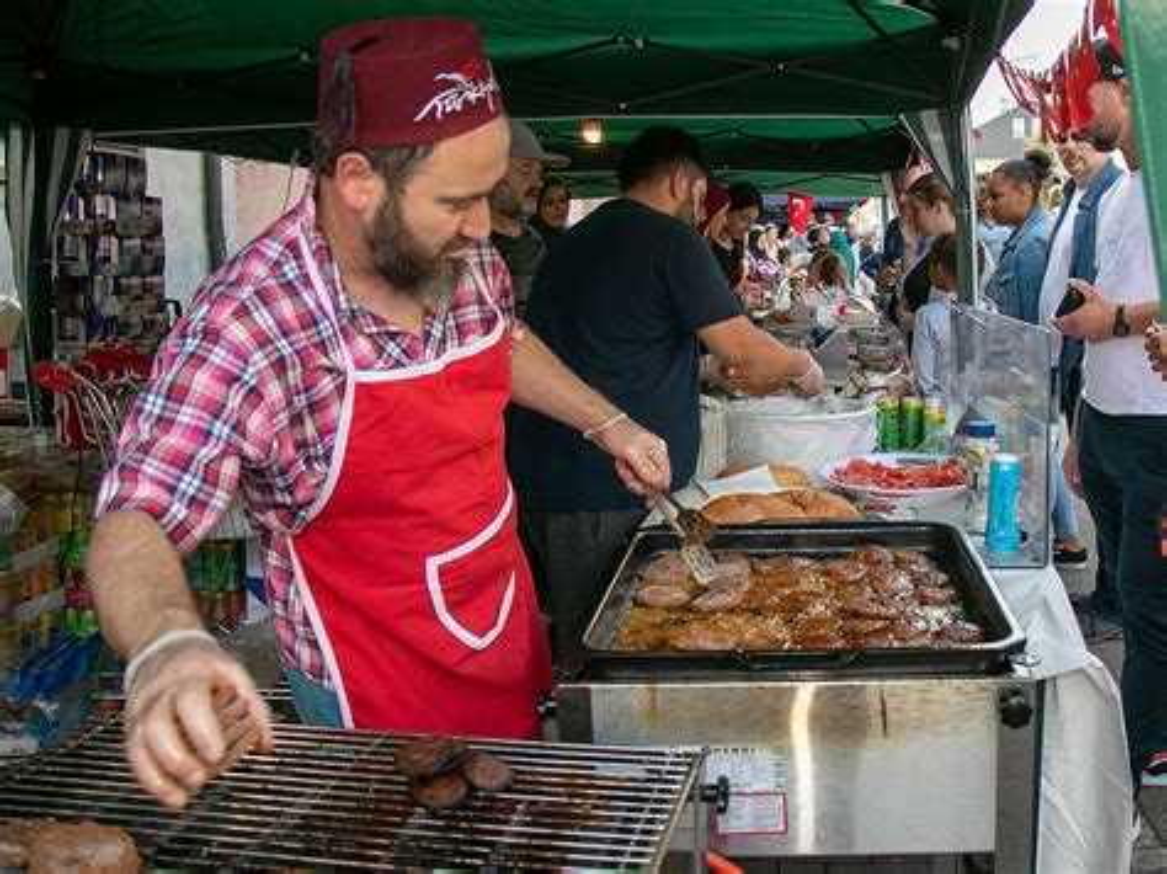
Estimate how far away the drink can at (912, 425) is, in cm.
424.2
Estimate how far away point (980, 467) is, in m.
3.352
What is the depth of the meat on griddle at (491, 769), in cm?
158.4
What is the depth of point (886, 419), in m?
4.246
